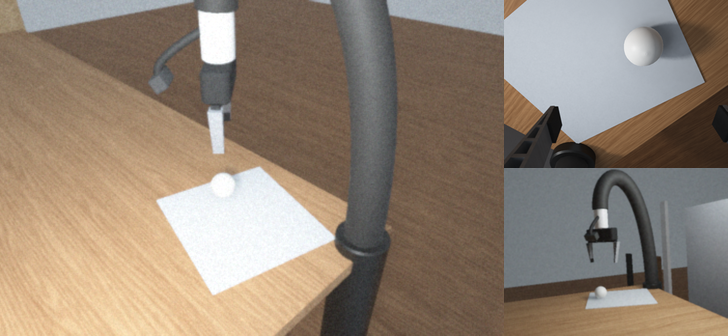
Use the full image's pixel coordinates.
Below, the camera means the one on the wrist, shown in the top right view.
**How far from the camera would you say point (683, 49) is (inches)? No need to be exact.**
The depth is 10 in.

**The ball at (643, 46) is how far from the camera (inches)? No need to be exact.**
It's about 8 in away.

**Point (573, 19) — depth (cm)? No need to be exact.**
Depth: 23 cm.

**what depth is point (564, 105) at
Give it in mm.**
Around 300 mm.

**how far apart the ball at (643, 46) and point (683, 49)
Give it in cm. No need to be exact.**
It comes to 8 cm.

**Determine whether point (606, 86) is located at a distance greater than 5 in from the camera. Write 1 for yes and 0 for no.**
1

